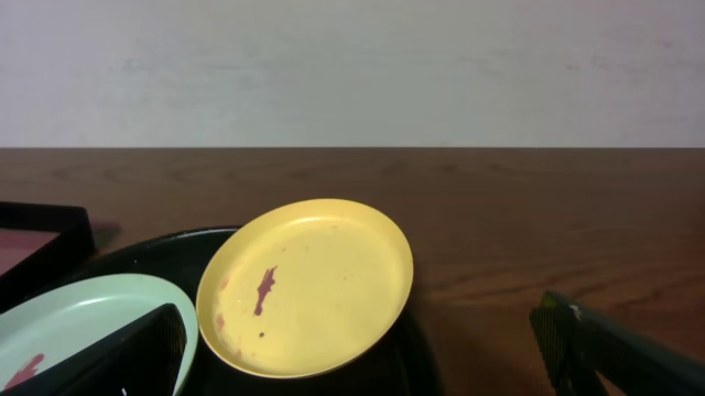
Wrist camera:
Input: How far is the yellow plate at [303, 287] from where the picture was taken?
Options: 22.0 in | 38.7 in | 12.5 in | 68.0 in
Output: 12.5 in
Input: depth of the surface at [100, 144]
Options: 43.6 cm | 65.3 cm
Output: 65.3 cm
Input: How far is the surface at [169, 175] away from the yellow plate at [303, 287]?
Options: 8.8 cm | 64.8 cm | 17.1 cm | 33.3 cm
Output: 33.3 cm
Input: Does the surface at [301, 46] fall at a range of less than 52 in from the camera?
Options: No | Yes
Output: Yes
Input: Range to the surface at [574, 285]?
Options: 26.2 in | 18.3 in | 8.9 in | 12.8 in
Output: 12.8 in
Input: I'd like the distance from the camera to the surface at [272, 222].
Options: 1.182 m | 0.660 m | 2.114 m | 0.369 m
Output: 0.369 m
